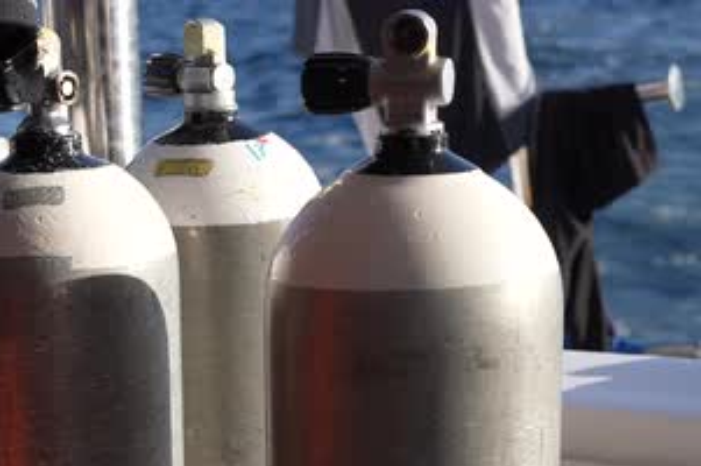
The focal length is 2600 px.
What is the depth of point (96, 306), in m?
1.869
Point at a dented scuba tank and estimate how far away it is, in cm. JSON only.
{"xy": [227, 362], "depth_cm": 205.8}
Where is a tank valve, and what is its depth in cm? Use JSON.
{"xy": [387, 78], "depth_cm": 179.8}
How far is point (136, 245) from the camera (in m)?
1.873
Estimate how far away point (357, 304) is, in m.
1.758
